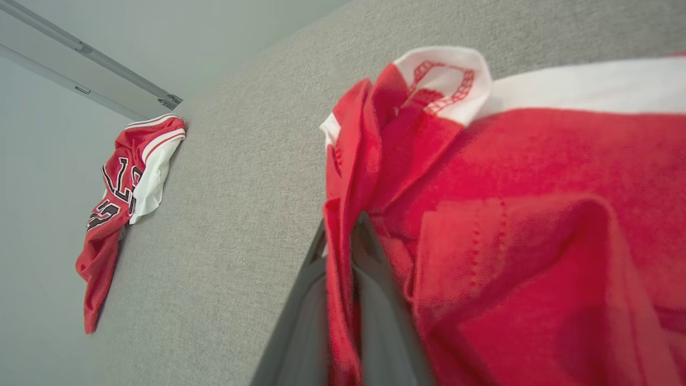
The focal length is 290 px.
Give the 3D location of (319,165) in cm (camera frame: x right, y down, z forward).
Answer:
(-1.7, -2.0, 21.0)

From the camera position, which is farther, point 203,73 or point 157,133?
point 203,73

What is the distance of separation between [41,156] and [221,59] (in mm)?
530

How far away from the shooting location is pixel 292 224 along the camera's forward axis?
0.207m

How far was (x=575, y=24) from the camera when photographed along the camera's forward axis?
0.467 feet

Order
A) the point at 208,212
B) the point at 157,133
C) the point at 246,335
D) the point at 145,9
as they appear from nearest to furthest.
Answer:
the point at 246,335 → the point at 208,212 → the point at 157,133 → the point at 145,9

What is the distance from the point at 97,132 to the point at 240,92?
728 mm

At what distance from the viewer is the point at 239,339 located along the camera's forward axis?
20.3 centimetres

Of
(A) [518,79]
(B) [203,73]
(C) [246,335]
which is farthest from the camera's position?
(B) [203,73]

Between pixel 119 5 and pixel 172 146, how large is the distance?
48.9cm

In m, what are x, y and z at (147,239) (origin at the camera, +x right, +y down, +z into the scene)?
(-0.244, 0.058, 0.354)

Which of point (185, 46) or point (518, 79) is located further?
point (185, 46)

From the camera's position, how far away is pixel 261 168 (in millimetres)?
252

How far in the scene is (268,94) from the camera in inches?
11.51

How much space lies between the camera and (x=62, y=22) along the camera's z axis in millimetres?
671

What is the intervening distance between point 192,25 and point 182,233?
1.827 ft

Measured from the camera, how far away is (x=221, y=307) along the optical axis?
226 millimetres

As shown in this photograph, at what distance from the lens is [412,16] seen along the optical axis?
8.37 inches

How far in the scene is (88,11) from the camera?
63.1cm

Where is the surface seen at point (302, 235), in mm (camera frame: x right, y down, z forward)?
(-27, 29, 197)

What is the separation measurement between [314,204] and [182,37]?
701 mm

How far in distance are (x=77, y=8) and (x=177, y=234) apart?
710 millimetres

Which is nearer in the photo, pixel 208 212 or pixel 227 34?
pixel 208 212
